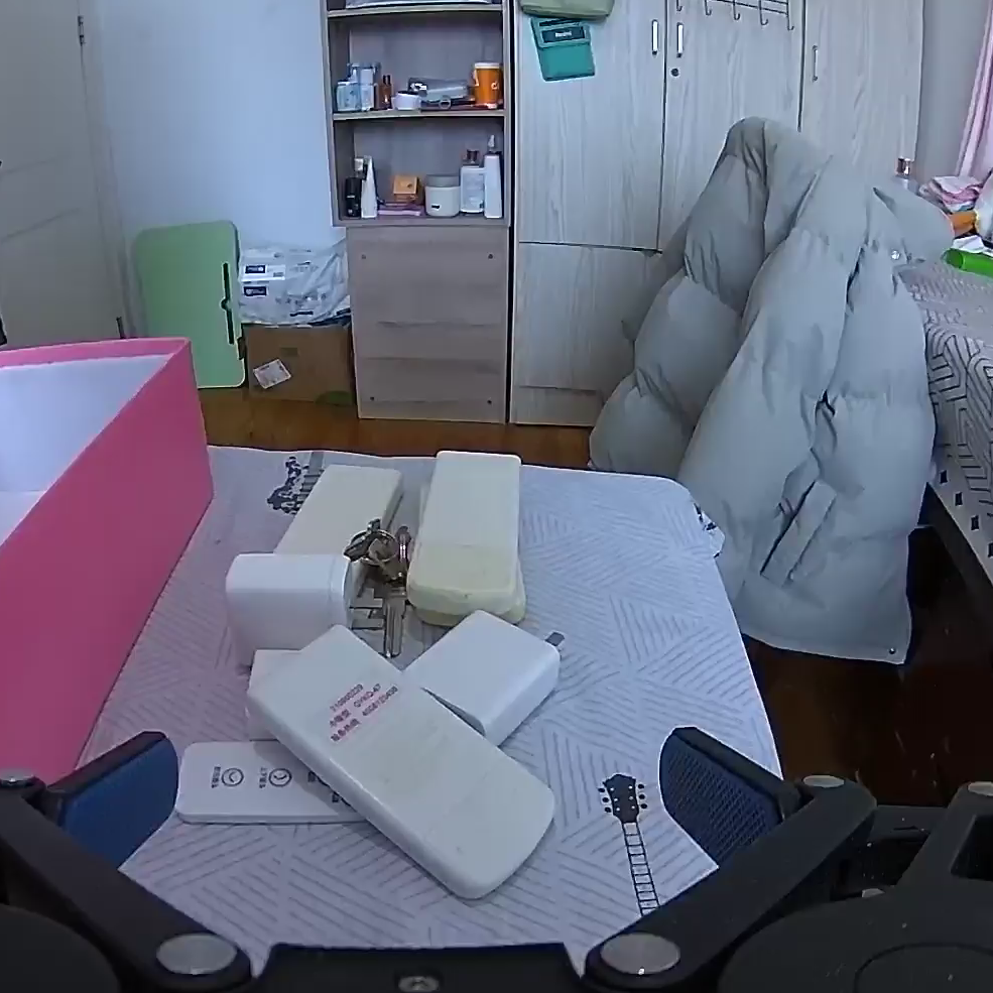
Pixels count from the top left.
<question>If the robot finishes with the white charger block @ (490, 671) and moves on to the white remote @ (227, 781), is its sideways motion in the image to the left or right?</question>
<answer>Left.</answer>
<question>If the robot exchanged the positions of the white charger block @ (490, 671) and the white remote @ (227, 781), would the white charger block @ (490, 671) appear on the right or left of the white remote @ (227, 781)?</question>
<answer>Left.</answer>
